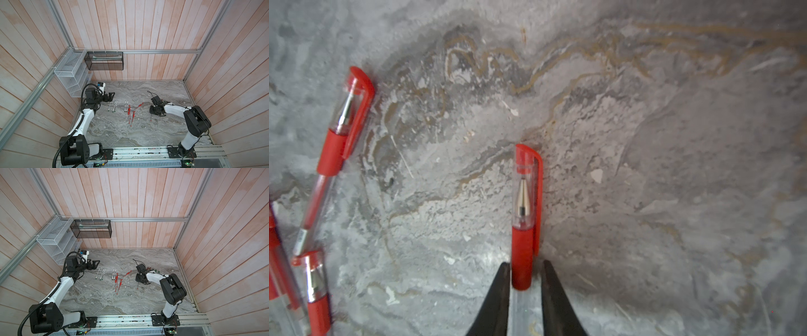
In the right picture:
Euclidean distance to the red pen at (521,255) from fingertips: 0.012 m.
